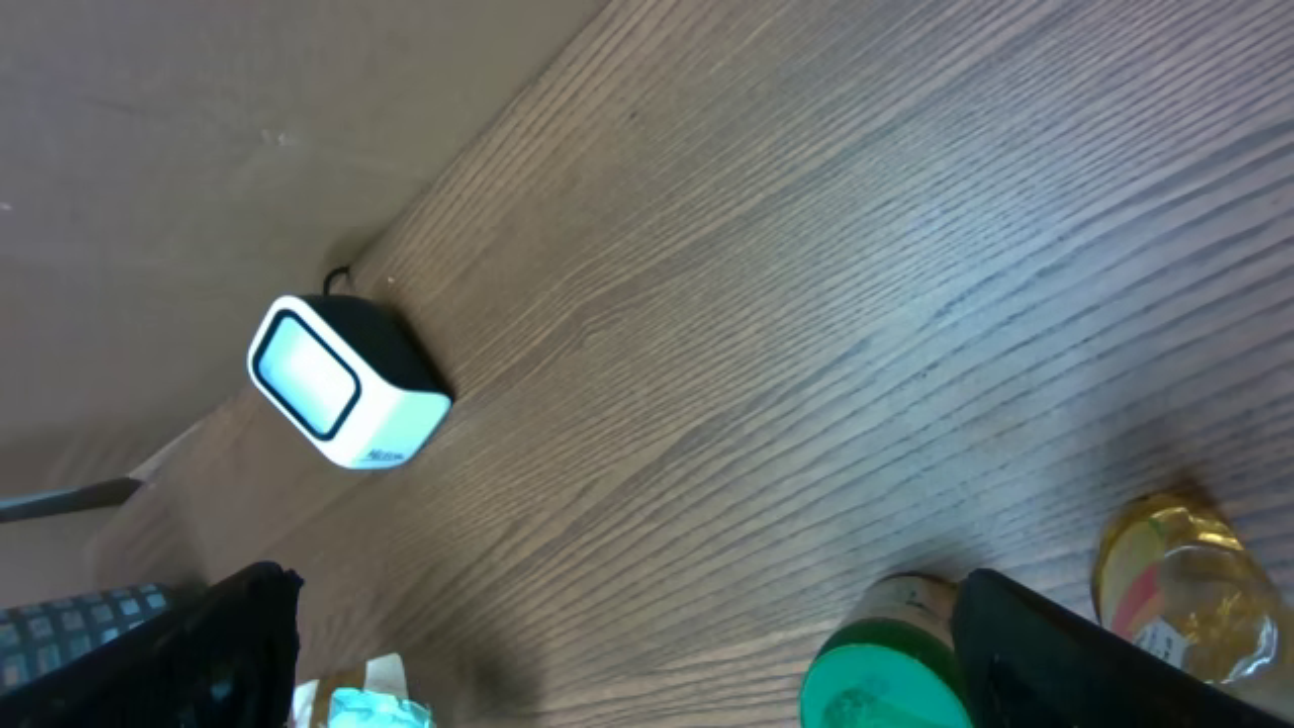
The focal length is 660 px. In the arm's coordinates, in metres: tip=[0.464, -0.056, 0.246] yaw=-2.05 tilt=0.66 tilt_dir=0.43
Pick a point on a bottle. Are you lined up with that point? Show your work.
Bottle: pixel (1187, 603)
Going straight down, the gripper lands at: (924, 419)
Gap right in the image ≈ 0.087 m
Gap up in the image ≈ -0.042 m
Image right, in the arm's axes = (cos(yaw), sin(yaw)) = (cos(-2.05), sin(-2.05)) = (-0.461, -0.887)
Image up, in the arm's axes = (-sin(yaw), cos(yaw)) = (0.887, -0.461)
Move = gap right · image right + gap up · image up = 0.087 · (-0.461, -0.887) + (-0.042) · (0.887, -0.461) = (-0.077, -0.058) m
New position = tip + move = (0.464, -0.056) + (-0.077, -0.058) = (0.387, -0.114) m
Distance to move = √((-0.077)² + (-0.058)²) = 0.096 m
Lined up (within 0.02 m)? 0.096 ≥ 0.02, so no
